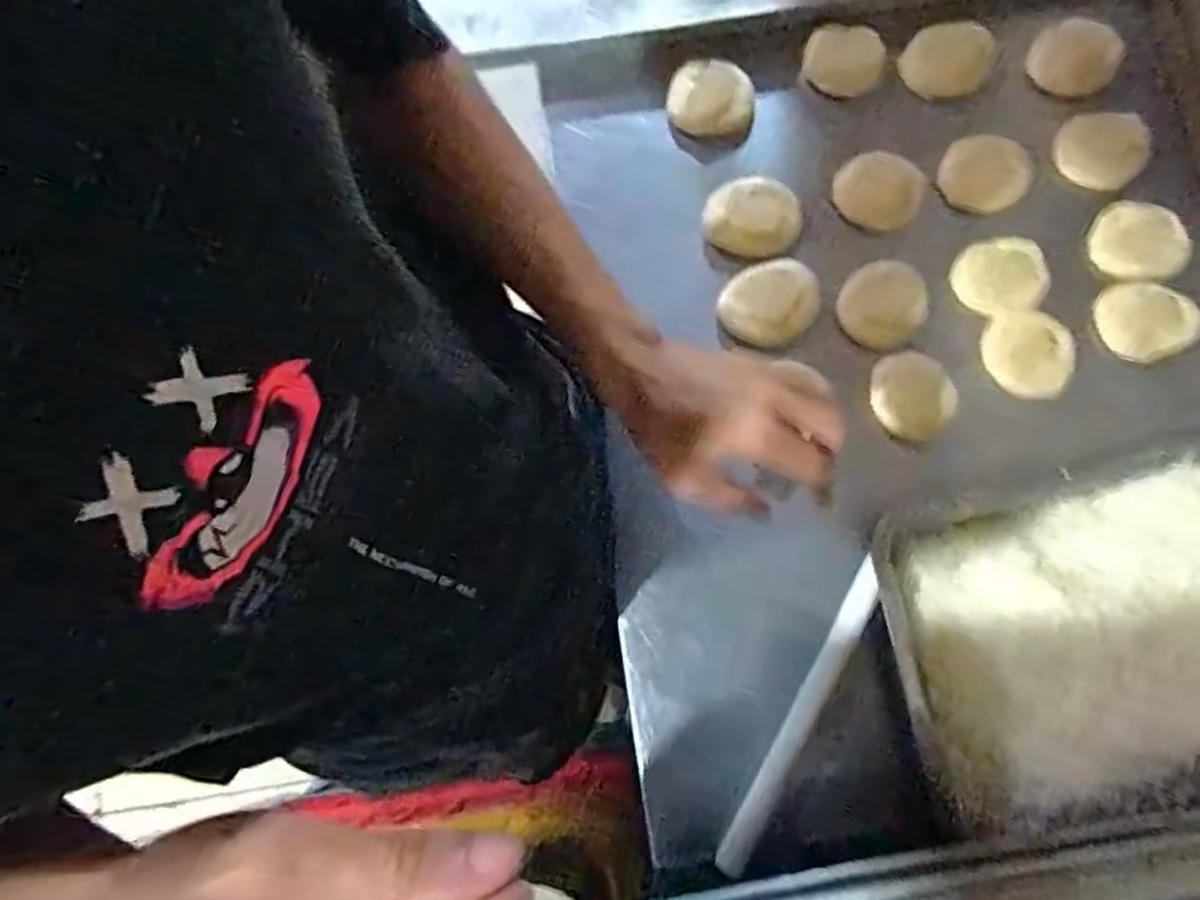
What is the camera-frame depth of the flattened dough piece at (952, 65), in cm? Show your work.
Edge pixels: (897, 60), (994, 60)
Actual size parallel to the image plane ≈ 8.7 cm
Size in the image = 994 - 897 = 97 px
Focal length ≈ 740 px
Distance = focal length · actual size / size in the image = 740 · 8.7 / 97 = 66.4 cm
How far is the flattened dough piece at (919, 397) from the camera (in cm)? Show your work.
Edge pixels: (913, 350), (913, 443)
Actual size parallel to the image plane ≈ 7.6 cm
Size in the image = 443 - 350 = 93 px
Distance = focal length · actual size / size in the image = 740 · 7.6 / 93 = 60.5 cm
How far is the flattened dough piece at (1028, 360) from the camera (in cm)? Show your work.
Edge pixels: (980, 355), (1076, 355)
Actual size parallel to the image plane ≈ 7.9 cm
Size in the image = 1076 - 980 = 96 px
Distance = focal length · actual size / size in the image = 740 · 7.9 / 96 = 60.9 cm
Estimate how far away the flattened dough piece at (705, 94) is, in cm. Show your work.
Edge pixels: (665, 99), (756, 99)
Actual size parallel to the image plane ≈ 8.1 cm
Size in the image = 756 - 665 = 91 px
Distance = focal length · actual size / size in the image = 740 · 8.1 / 91 = 65.9 cm
